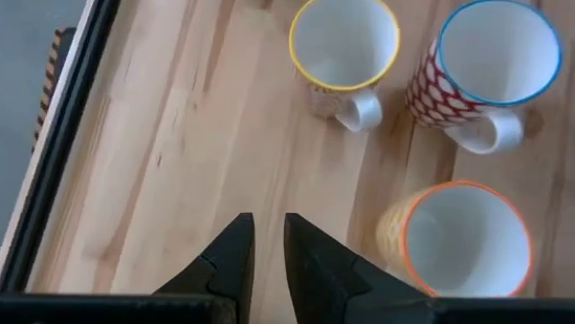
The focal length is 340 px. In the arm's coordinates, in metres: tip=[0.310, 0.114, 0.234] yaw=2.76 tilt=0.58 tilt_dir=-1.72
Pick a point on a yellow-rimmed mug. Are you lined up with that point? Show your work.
Yellow-rimmed mug: at (346, 31)
Where the gripper would land: (288, 238)
Error right in the image ≈ 0.059 m
Error up in the image ≈ 0.183 m
Image right, in the arm's axes = (cos(yaw), sin(yaw)) = (cos(2.76), sin(2.76)) = (-0.928, 0.372)
Image up, in the arm's axes = (-sin(yaw), cos(yaw)) = (-0.372, -0.928)
Move = error right × image right + error up × image up = 0.059 × (-0.928, 0.372) + 0.183 × (-0.372, -0.928) = (-0.123, -0.148) m
New position = tip + move = (0.310, 0.114) + (-0.123, -0.148) = (0.187, -0.034) m
Distance to move = √((-0.123)² + (-0.148)²) = 0.192 m
Lined up (within 0.02 m)? 0.192 ≥ 0.02, so no
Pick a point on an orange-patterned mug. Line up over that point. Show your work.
Orange-patterned mug: at (452, 233)
Where the gripper would land: (288, 238)
Error right in the image ≈ 0.154 m
Error up in the image ≈ 0.005 m
Image right, in the arm's axes = (cos(yaw), sin(yaw)) = (cos(2.76), sin(2.76)) = (-0.928, 0.372)
Image up, in the arm's axes = (-sin(yaw), cos(yaw)) = (-0.372, -0.928)
Move = error right × image right + error up × image up = 0.154 × (-0.928, 0.372) + 0.005 × (-0.372, -0.928) = (-0.145, 0.053) m
New position = tip + move = (0.310, 0.114) + (-0.145, 0.053) = (0.165, 0.167) m
Distance to move = √((-0.145)² + 0.053²) = 0.154 m
Lined up before the move (within 0.02 m)? 0.154 ≥ 0.02, so no
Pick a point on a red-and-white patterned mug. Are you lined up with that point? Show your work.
Red-and-white patterned mug: at (489, 63)
Where the gripper would land: (288, 238)
Error right in the image ≈ 0.175 m
Error up in the image ≈ 0.144 m
Image right, in the arm's axes = (cos(yaw), sin(yaw)) = (cos(2.76), sin(2.76)) = (-0.928, 0.372)
Image up, in the arm's axes = (-sin(yaw), cos(yaw)) = (-0.372, -0.928)
Move = error right × image right + error up × image up = 0.175 × (-0.928, 0.372) + 0.144 × (-0.372, -0.928) = (-0.216, -0.069) m
New position = tip + move = (0.310, 0.114) + (-0.216, -0.069) = (0.094, 0.045) m
Distance to move = √((-0.216)² + (-0.069)²) = 0.227 m
Lined up (within 0.02 m)? 0.227 ≥ 0.02, so no
